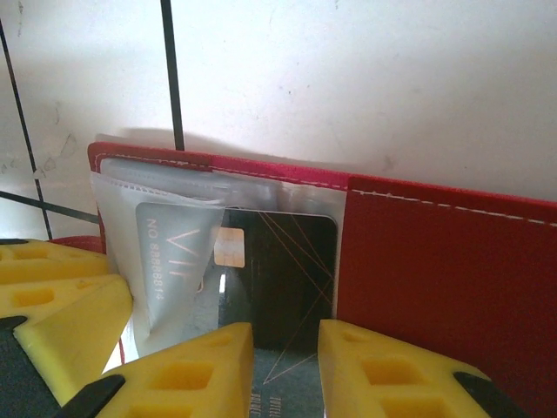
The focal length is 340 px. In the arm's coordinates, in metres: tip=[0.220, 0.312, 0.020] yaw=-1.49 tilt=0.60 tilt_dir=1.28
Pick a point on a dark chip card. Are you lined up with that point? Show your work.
Dark chip card: at (278, 271)
Going straight down, the gripper lands at: (290, 334)
Error right in the image: about -0.003 m
Error up in the image: about 0.018 m
Image right, in the arm's axes = (cos(yaw), sin(yaw)) = (cos(-1.49), sin(-1.49)) = (0.081, -0.997)
Image up, in the arm's axes = (-sin(yaw), cos(yaw)) = (0.997, 0.081)
Move = error right * image right + error up * image up = -0.003 * (0.081, -0.997) + 0.018 * (0.997, 0.081) = (0.018, 0.004) m
New position = tip + move = (0.220, 0.312) + (0.018, 0.004) = (0.238, 0.316) m
Distance to move = sqrt(0.018^2 + 0.004^2) = 0.018 m
Lined up (within 0.02 m)? 0.018 < 0.02, so yes
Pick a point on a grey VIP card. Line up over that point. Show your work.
Grey VIP card: at (170, 252)
Going straight down, the gripper lands at: (290, 334)
Error right in the image: about -0.035 m
Error up in the image: about 0.021 m
Image right, in the arm's axes = (cos(yaw), sin(yaw)) = (cos(-1.49), sin(-1.49)) = (0.081, -0.997)
Image up, in the arm's axes = (-sin(yaw), cos(yaw)) = (0.997, 0.081)
Move = error right * image right + error up * image up = -0.035 * (0.081, -0.997) + 0.021 * (0.997, 0.081) = (0.018, 0.037) m
New position = tip + move = (0.220, 0.312) + (0.018, 0.037) = (0.238, 0.349) m
Distance to move = sqrt(0.018^2 + 0.037^2) = 0.041 m
Lined up already (within 0.02 m)? 0.041 >= 0.02, so no
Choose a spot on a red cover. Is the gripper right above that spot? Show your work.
Red cover: at (435, 278)
Going straight down, the gripper lands at: (290, 334)
Error right in the image: about 0.035 m
Error up in the image: about 0.024 m
Image right, in the arm's axes = (cos(yaw), sin(yaw)) = (cos(-1.49), sin(-1.49)) = (0.081, -0.997)
Image up, in the arm's axes = (-sin(yaw), cos(yaw)) = (0.997, 0.081)
Move = error right * image right + error up * image up = 0.035 * (0.081, -0.997) + 0.024 * (0.997, 0.081) = (0.027, -0.033) m
New position = tip + move = (0.220, 0.312) + (0.027, -0.033) = (0.247, 0.279) m
Distance to move = sqrt(0.027^2 + (-0.033)^2) = 0.043 m
Lined up (within 0.02 m)? 0.043 >= 0.02, so no
